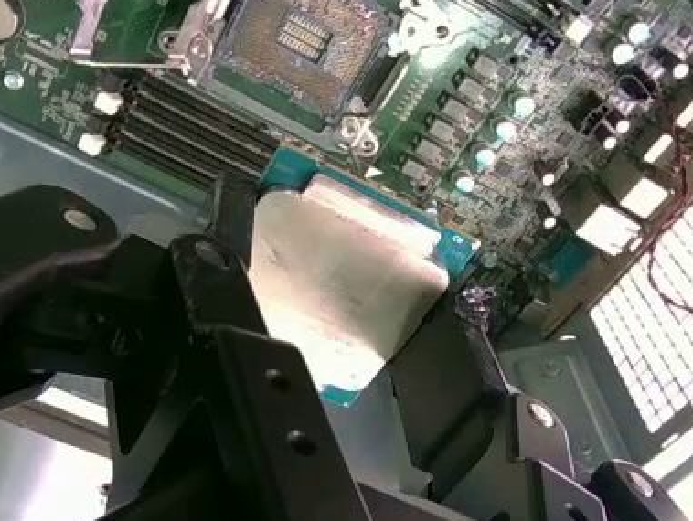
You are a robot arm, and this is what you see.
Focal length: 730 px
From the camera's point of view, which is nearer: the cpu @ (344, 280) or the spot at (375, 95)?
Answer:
It looks like the cpu @ (344, 280) is nearer.
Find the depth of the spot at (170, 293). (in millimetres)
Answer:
It's about 102 millimetres away.
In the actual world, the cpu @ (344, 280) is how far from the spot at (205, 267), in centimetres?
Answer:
That's roughly 4.7 centimetres.
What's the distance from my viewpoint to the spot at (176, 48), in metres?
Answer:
Looks like 0.290 metres.
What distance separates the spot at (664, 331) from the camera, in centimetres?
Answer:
Maybe 28.5 centimetres.
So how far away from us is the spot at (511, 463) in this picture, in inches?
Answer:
Around 4.1 inches.
